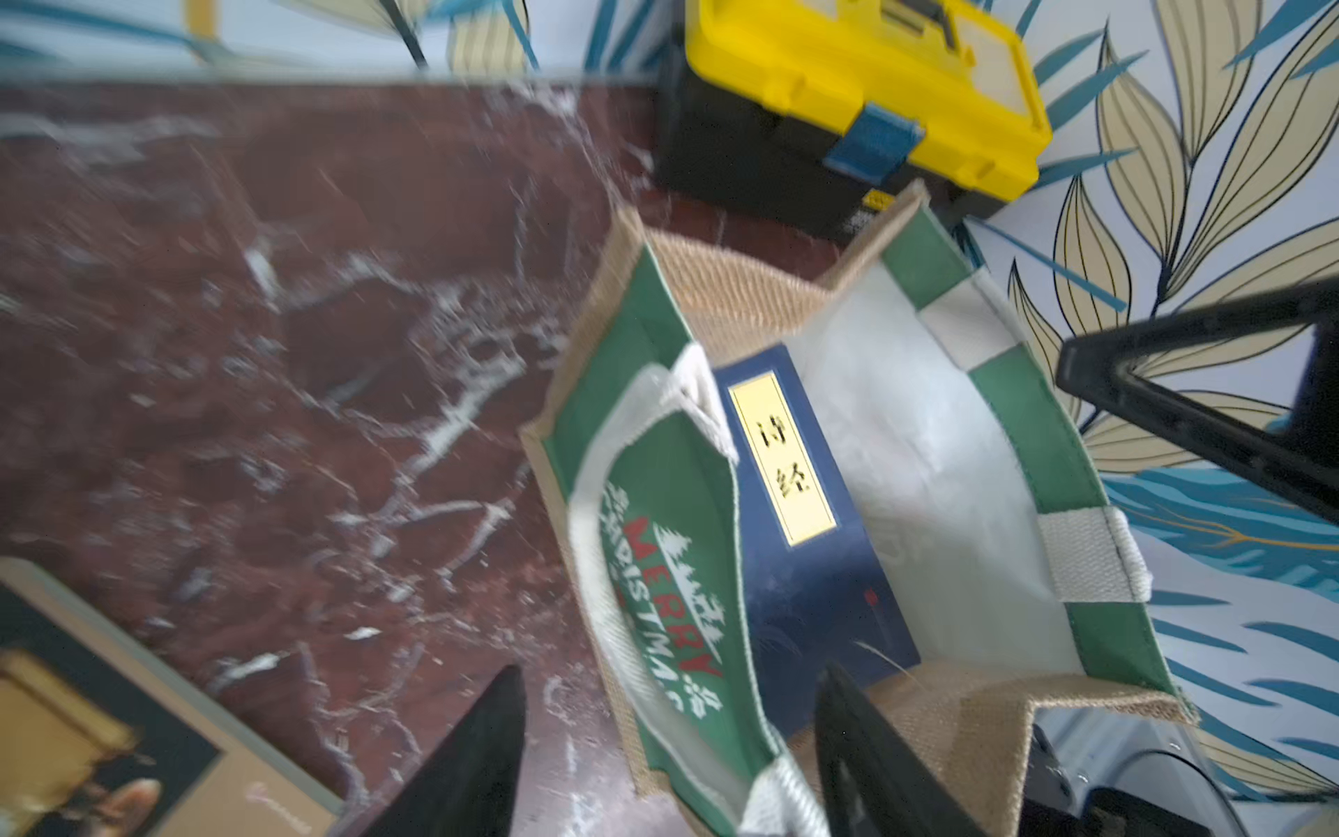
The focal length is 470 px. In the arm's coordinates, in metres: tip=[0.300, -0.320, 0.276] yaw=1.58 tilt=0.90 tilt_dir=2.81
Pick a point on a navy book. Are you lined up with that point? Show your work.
Navy book: pixel (820, 602)
Where the gripper would land, going straight down: (519, 627)
Gap right in the image ≈ 0.143 m
Gap up in the image ≈ 0.014 m
Image right, in the arm's axes = (cos(yaw), sin(yaw)) = (cos(1.58), sin(1.58)) = (-0.009, 1.000)
Image up, in the arm's axes = (-sin(yaw), cos(yaw)) = (-1.000, -0.009)
Move = gap right · image right + gap up · image up = 0.143 · (-0.009, 1.000) + 0.014 · (-1.000, -0.009) = (-0.015, 0.143) m
Target = tip + move = (0.300, -0.320) + (-0.015, 0.143) = (0.285, -0.177) m
Distance to move = √((-0.015)² + 0.143²) = 0.144 m
Lined up (within 0.02 m)? 0.144 ≥ 0.02, so no
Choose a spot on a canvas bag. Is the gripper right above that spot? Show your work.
Canvas bag: pixel (1020, 579)
Where the gripper would land, going straight down: (519, 627)
Gap right in the image ≈ 0.229 m
Gap up in the image ≈ 0.024 m
Image right, in the arm's axes = (cos(yaw), sin(yaw)) = (cos(1.58), sin(1.58)) = (-0.009, 1.000)
Image up, in the arm's axes = (-sin(yaw), cos(yaw)) = (-1.000, -0.009)
Move = gap right · image right + gap up · image up = 0.229 · (-0.009, 1.000) + 0.024 · (-1.000, -0.009) = (-0.026, 0.229) m
Target = tip + move = (0.300, -0.320) + (-0.026, 0.229) = (0.274, -0.091) m
Distance to move = √((-0.026)² + 0.229²) = 0.230 m
Lined up (within 0.02 m)? 0.230 ≥ 0.02, so no
